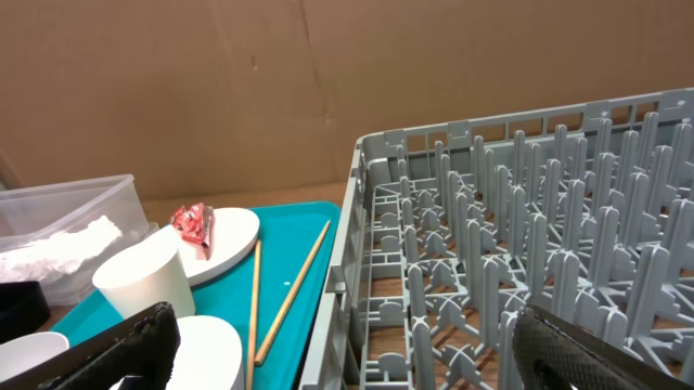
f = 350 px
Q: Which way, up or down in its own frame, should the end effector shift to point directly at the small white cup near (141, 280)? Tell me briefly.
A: Go down.
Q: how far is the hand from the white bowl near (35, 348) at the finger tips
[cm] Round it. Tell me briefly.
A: Looks like 39 cm.
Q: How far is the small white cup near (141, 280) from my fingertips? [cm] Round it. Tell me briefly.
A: About 29 cm straight-line.
